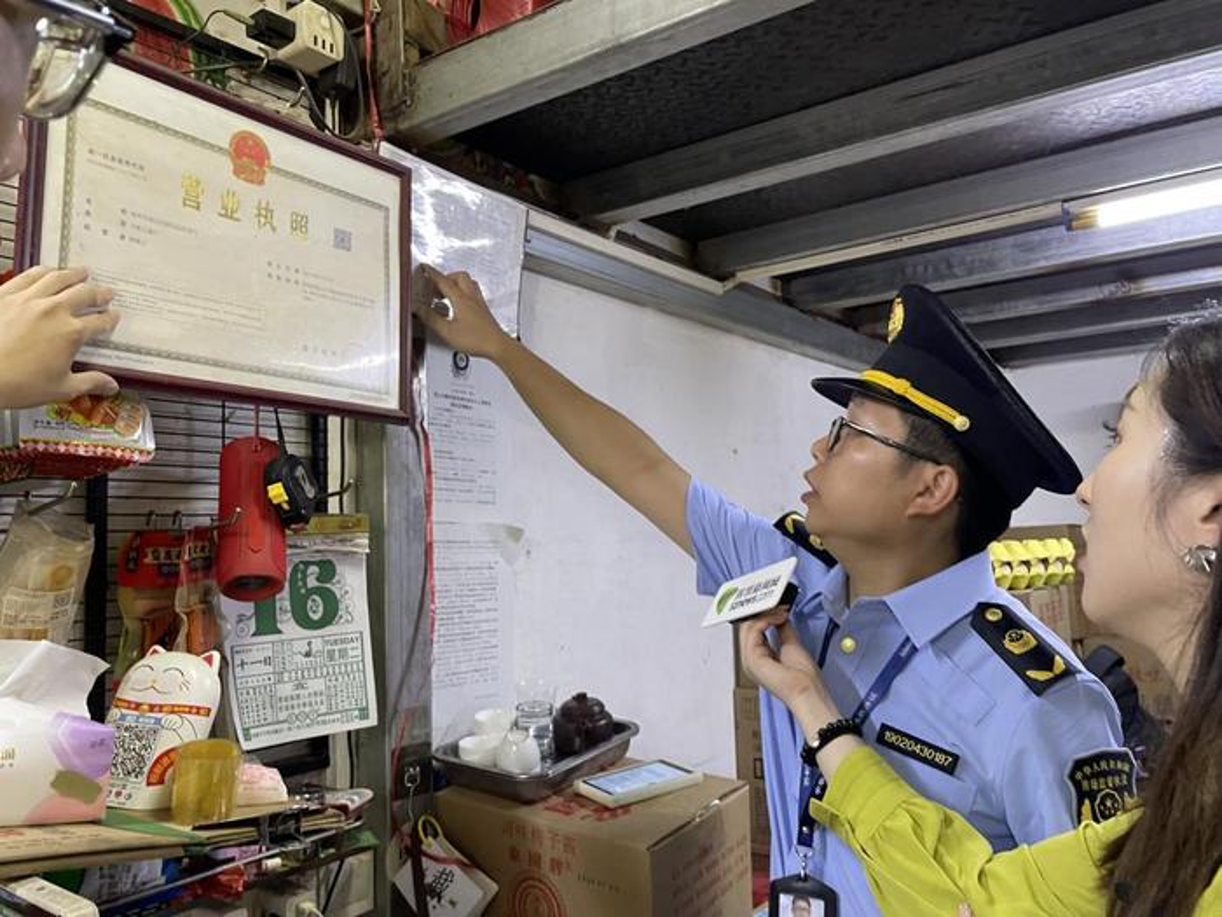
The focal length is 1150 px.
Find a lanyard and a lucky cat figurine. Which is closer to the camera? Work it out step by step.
Lanyard: pixel (858, 718), depth ≈ 135.6 cm
Lucky cat figurine: pixel (159, 722), depth ≈ 118.6 cm
Comparison: 118.6 < 135.6
Closer to the camera: lucky cat figurine
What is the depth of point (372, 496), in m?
1.57
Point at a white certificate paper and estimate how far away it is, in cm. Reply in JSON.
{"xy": [231, 248], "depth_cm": 126.0}
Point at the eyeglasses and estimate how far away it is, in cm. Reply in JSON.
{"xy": [875, 437], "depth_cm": 143.3}
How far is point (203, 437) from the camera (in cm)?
140.4
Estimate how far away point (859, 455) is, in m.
1.44
